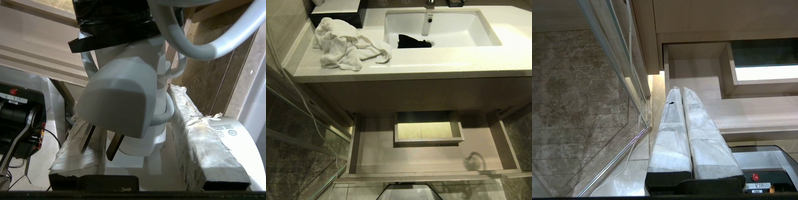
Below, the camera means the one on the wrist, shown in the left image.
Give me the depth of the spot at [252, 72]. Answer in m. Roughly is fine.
The spot at [252, 72] sits about 0.49 meters away.
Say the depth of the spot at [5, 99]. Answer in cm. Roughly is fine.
77 centimeters from the camera.
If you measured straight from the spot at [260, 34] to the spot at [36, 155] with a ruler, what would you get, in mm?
About 977 millimeters.
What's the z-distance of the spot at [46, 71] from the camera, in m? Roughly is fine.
Around 0.57 meters.
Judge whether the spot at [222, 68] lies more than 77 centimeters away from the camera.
no
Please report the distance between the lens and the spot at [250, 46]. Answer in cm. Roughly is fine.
The camera is 48 centimeters from the spot at [250, 46].
